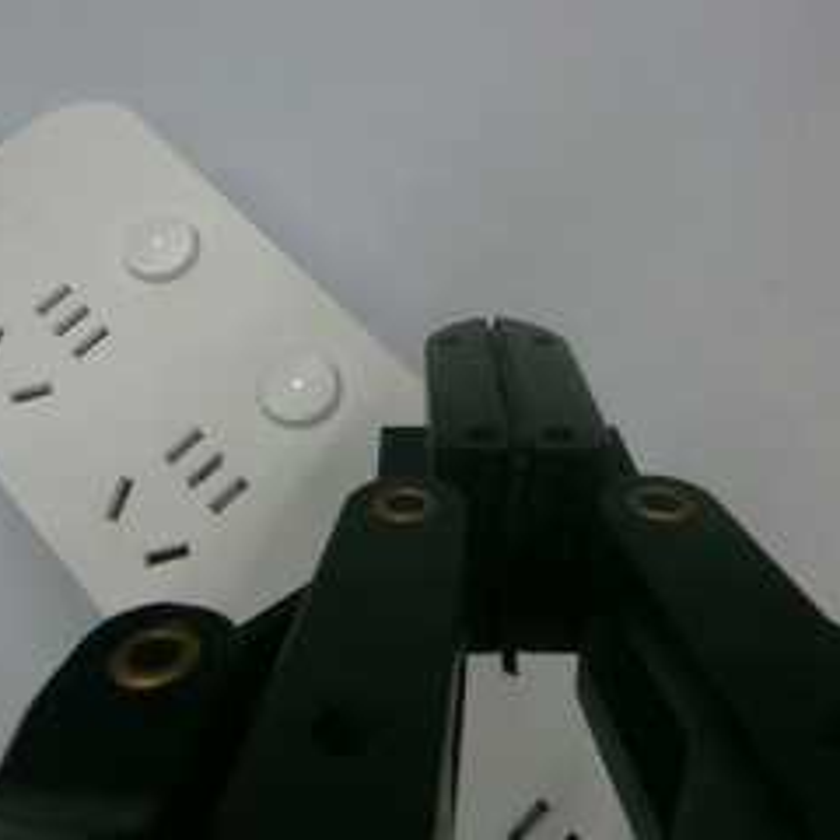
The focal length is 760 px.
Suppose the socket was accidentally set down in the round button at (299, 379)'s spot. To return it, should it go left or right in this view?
left
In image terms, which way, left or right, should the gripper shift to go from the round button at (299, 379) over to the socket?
left
